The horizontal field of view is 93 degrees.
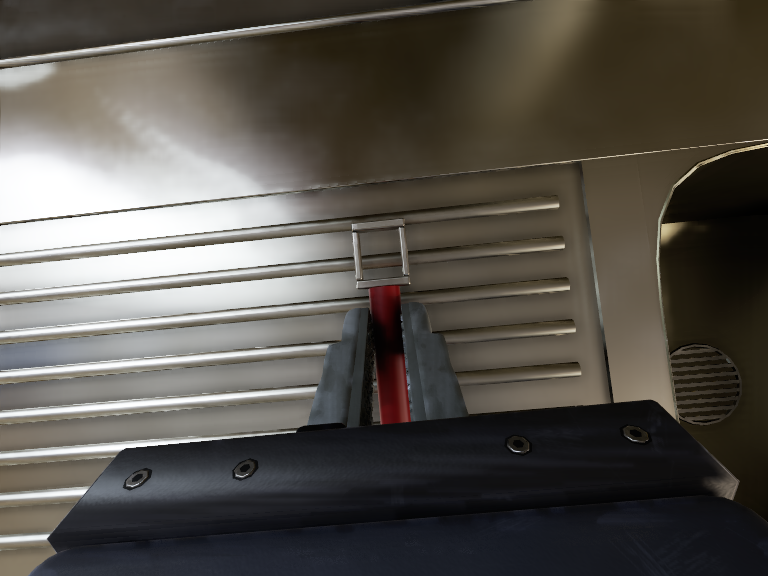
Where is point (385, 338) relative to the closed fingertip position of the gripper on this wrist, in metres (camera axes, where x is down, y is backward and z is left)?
(0.005, 0.008, 0.001)

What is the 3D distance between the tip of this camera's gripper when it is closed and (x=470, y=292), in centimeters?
6.3

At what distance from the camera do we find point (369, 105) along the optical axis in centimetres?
21.3

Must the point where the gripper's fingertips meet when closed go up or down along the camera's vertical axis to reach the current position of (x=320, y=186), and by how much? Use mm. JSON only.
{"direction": "up", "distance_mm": 75}

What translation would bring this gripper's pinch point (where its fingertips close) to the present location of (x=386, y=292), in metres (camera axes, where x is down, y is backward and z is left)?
(-0.015, 0.007, 0.000)

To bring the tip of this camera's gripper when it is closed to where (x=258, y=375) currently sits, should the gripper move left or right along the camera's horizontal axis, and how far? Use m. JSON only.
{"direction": "left", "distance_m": 0.074}

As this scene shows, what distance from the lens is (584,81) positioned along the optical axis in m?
0.208

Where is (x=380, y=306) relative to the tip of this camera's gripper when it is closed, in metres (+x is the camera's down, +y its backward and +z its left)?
(-0.009, 0.007, 0.003)

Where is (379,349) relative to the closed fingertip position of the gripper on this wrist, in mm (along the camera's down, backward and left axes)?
(10, 7, 3)

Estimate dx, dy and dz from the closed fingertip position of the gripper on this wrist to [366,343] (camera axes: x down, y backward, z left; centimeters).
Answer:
(0.4, 3.1, 0.8)

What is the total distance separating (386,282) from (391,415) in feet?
0.185

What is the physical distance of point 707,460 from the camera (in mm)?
59

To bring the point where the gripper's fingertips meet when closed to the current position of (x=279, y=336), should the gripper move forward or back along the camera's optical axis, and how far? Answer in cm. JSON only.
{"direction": "forward", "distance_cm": 4.7}

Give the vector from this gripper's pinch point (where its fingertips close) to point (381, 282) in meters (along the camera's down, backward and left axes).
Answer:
(-0.019, 0.003, 0.003)

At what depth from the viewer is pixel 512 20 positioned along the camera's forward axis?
21.2cm

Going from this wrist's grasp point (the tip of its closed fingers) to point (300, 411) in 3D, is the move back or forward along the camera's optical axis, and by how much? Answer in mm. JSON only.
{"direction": "forward", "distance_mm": 43}

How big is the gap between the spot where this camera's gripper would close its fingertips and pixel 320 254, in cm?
7.2

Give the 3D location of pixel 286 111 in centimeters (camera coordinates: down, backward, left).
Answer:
(-10.4, -21.6, 5.8)
